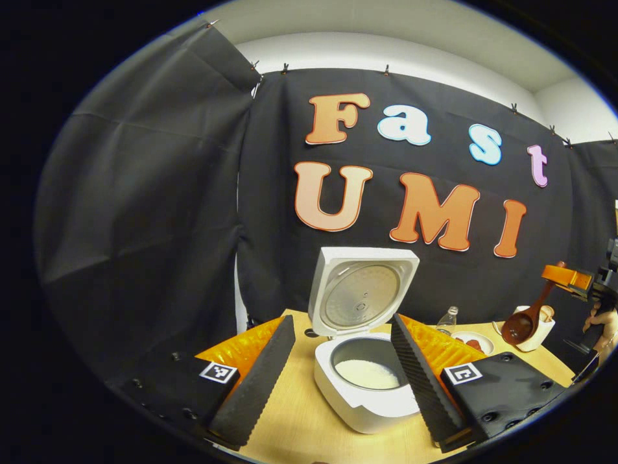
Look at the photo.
The spot at (274, 286) is how far from the camera? Roughly is fine. Write numbers in words.
one hundred two centimetres
Along the viewing direction, how far away is the spot at (497, 208)? Roughly is fine. Write numbers in words.
sixty-two centimetres
What distance separates the spot at (382, 179) from the camera? Roughly is fine. Write numbers in words.
seventy-five centimetres
In terms of depth, which comes first from the camera: the spot at (226, 188) or the spot at (318, 374)?
the spot at (318, 374)
